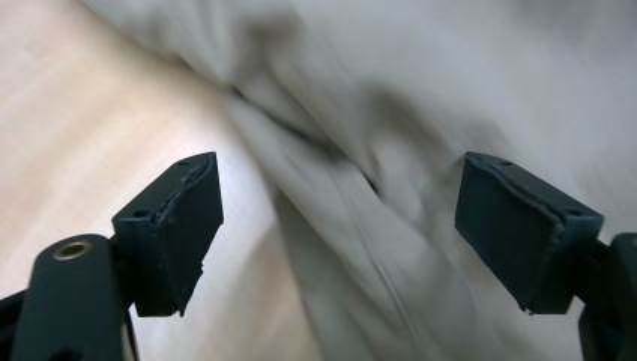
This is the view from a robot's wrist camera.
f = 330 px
Operator: How far does the spot at column 51, row 229 lie from the point of view of this shot (metres)? Digits only.
Robot: 0.127
Operator: Report the depth value at the spot at column 349, row 218. (in metres) Digits only.
Robot: 0.119
Operator: How much distance separates the camera from the spot at column 496, row 263 (metres)? Digits only.
Robot: 0.087
Operator: Which one is closer to the lens, the spot at column 358, row 245 or the spot at column 45, row 23, in this image?
Robot: spot at column 358, row 245
Operator: How much distance separates the camera from the spot at column 196, row 333 (metres)? Digits only.
Robot: 0.113
Operator: Does the spot at column 205, row 297 lie beyond 0.3m of the camera? Write 1 for yes and 0 for no.
Robot: 0
